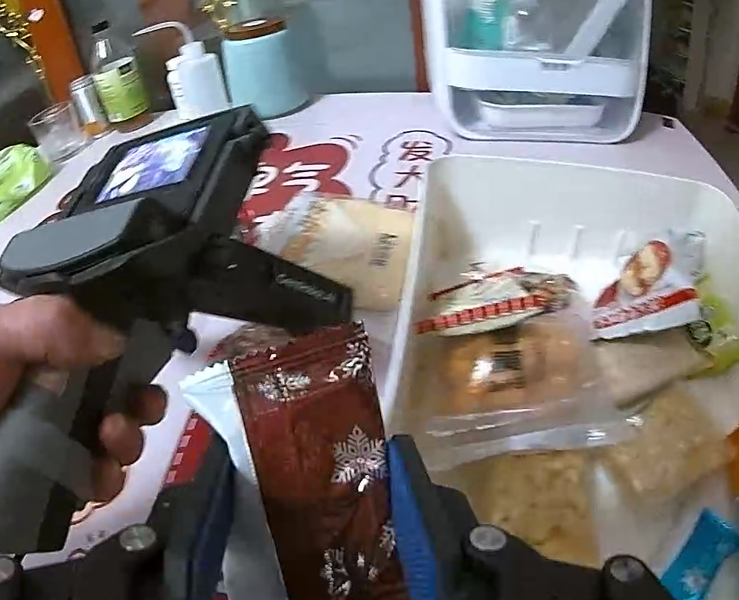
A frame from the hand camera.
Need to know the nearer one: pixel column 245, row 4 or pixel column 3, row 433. Pixel column 3, row 433
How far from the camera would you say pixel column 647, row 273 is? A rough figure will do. About 269 millimeters
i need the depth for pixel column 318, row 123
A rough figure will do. About 609 millimeters
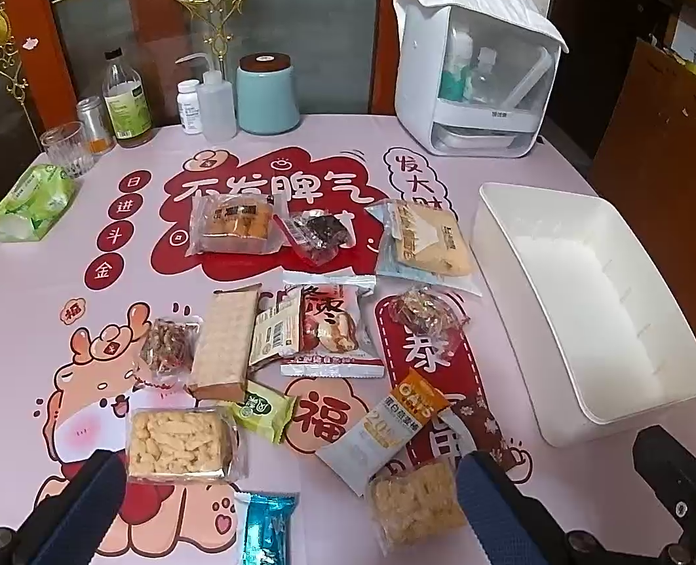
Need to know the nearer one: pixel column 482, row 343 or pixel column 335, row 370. Pixel column 335, row 370
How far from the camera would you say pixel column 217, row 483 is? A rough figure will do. About 288 millimeters
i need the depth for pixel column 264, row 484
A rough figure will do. About 303 millimeters
